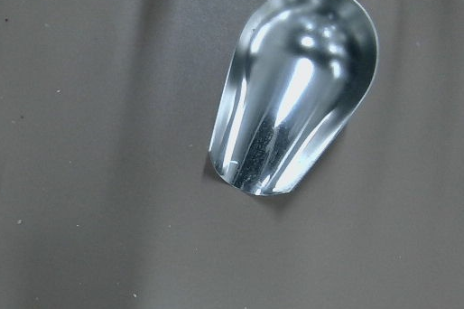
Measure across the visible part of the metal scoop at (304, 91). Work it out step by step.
Physical span ≈ 9.3 cm
Opposite edges: (229, 68), (356, 107)
Span in the image = sqrt((356 - 229)^2 + (107 - 68)^2) = 133 px
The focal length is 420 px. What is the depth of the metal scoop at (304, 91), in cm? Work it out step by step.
Distance from the camera = focal length * physical span / span in the image = 420 * 9.3 / 133 = 29.4 cm
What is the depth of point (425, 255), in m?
0.33
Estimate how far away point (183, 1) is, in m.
0.33
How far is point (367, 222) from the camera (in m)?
0.32
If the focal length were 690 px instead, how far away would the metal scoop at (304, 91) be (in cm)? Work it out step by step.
Distance from the camera = focal length * physical span / span in the image = 690 * 9.3 / 133 = 48.2 cm
